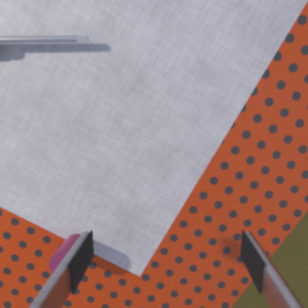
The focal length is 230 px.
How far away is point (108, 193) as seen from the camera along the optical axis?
9.07 inches

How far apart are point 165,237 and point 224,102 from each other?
0.145 metres

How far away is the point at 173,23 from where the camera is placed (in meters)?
0.200

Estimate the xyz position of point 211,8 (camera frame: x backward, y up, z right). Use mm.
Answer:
(-195, 126, 50)

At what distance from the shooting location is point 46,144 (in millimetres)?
227

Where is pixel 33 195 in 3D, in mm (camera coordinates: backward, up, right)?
(-236, -41, -118)

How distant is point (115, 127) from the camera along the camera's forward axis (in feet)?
0.718

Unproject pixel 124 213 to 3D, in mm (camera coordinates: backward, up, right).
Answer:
(-233, -60, -30)

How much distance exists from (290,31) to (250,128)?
3.57 inches

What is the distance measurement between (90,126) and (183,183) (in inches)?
4.11

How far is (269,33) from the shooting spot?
195mm

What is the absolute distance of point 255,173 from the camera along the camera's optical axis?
0.709 ft

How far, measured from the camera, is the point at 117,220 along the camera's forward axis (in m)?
0.235

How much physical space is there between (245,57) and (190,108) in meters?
0.066

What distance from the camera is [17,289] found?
0.840 ft

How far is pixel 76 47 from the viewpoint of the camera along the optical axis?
210 millimetres

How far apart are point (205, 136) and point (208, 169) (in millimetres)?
32
